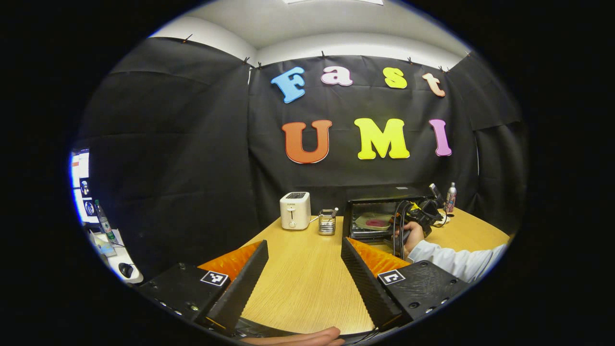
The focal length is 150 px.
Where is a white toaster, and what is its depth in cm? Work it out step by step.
Location: (295, 208)
Endpoints: (280, 211), (310, 210)
Apparent size = √((310 − 280)² + (211 − 210)²) = 30 px
True size ≈ 12.6 cm
Distance from the camera = focal length × true size ÷ apparent size = 150 × 12.6 ÷ 30 = 63.0 cm
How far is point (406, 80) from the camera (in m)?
0.735
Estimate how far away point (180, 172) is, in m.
0.546
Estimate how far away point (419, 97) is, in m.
0.717
